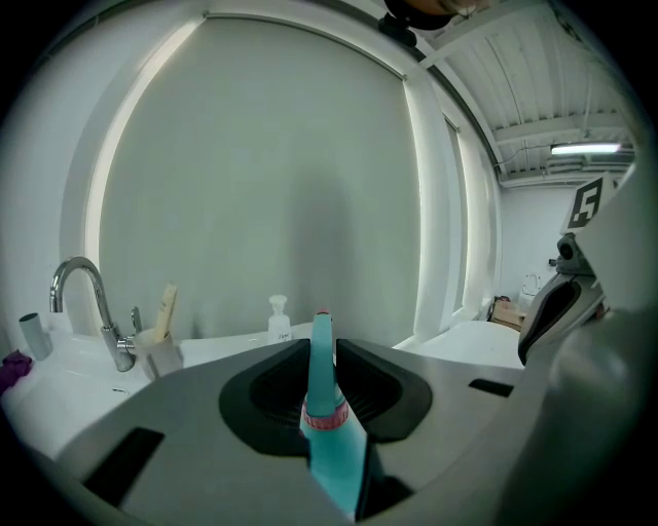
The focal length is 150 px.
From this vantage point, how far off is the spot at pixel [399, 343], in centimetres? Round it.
Estimated at 87 centimetres.
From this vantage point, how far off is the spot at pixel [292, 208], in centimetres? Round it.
Estimated at 51 centimetres.
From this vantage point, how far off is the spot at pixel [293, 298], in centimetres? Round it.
Estimated at 53 centimetres.
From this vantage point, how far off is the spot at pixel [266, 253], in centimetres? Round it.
Estimated at 48 centimetres.
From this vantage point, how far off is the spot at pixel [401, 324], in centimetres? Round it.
Estimated at 85 centimetres.
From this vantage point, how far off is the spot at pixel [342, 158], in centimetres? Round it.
Estimated at 58 centimetres.
